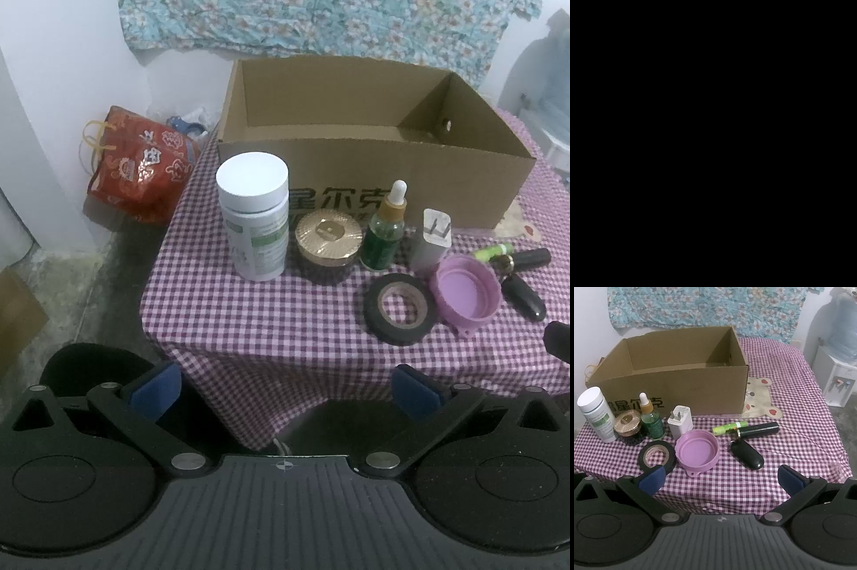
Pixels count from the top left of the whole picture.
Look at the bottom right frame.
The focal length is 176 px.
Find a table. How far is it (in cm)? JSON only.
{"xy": [806, 414], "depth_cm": 34.8}
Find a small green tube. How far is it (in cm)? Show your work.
Pixel: (729, 427)
Endpoints: (712, 432), (747, 422)
Apparent size = √((747 - 712)² + (432 - 422)²) = 36 px
Physical size ≈ 6.6 cm
Distance from the camera = focal length × physical size / apparent size = 176 × 6.6 / 36 = 32.3 cm
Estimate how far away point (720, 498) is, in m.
0.237
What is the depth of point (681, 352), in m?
0.444
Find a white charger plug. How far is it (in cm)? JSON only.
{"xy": [681, 421], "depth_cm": 27.2}
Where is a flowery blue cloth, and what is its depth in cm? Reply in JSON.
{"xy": [714, 297], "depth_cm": 81.5}
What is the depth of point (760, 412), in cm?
35.1
